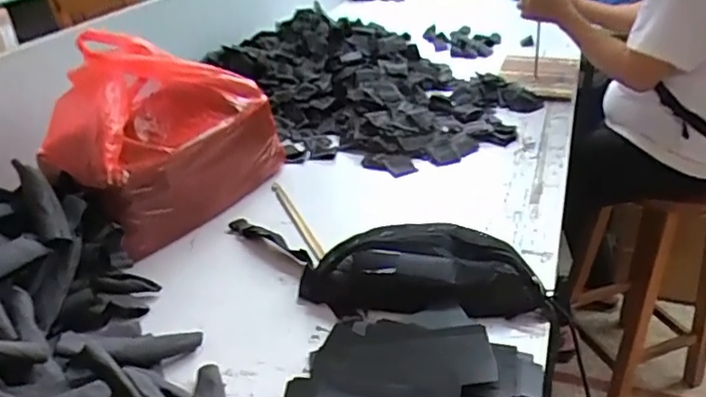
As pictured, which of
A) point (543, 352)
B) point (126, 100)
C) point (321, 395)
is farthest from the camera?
point (126, 100)

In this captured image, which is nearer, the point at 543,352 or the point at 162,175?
the point at 543,352

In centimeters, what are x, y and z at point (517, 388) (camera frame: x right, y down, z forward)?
(17.0, 19.6, 60.3)

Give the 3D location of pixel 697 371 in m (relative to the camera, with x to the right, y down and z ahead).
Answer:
(0.911, 0.457, 1.539)

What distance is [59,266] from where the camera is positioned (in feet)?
2.340

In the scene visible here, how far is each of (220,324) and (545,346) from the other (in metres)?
0.387

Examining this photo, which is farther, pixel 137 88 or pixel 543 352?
pixel 137 88

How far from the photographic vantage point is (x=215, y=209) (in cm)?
97.8

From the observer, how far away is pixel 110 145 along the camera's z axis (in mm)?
779

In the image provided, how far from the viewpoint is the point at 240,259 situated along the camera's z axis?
85.9cm

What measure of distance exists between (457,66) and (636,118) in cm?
44.4

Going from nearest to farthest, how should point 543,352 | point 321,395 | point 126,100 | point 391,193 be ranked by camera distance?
point 321,395, point 543,352, point 126,100, point 391,193

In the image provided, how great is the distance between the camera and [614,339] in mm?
1684

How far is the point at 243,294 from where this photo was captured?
2.552ft

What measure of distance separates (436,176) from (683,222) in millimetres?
621

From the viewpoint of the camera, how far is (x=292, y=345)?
0.689 m

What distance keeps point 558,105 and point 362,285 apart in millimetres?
784

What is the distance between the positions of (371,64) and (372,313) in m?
0.676

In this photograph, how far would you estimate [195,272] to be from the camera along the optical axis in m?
0.821

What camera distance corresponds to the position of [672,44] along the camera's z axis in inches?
42.38

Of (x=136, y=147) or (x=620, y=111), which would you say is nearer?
(x=136, y=147)

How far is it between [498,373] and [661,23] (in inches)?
30.88

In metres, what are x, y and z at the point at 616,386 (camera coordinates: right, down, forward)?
(0.661, 0.471, 1.460)
